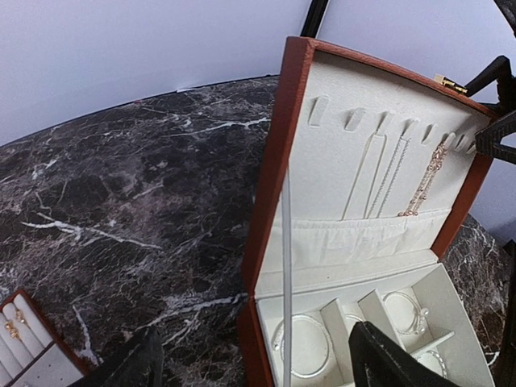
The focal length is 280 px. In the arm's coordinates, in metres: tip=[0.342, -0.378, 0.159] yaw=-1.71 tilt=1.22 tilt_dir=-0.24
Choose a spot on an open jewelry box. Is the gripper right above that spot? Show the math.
Open jewelry box: at (278, 185)
Spot straight below the gripper: (213, 381)
Offset right in the picture ≈ 0.012 m
Offset up in the picture ≈ 0.081 m
Picture right, in the arm's axes = (cos(yaw), sin(yaw)) = (cos(-1.71), sin(-1.71)) = (-0.139, -0.990)
Picture up, in the arm's axes = (-sin(yaw), cos(yaw)) = (0.990, -0.139)
Move = offset right · picture right + offset up · picture up = 0.012 · (-0.139, -0.990) + 0.081 · (0.990, -0.139) = (0.079, -0.023) m
Target = tip + move = (0.342, -0.378) + (0.079, -0.023) = (0.421, -0.401) m
Distance to move = √(0.079² + (-0.023)²) = 0.082 m
Lined up (within 0.02 m)? 0.082 ≥ 0.02, so no
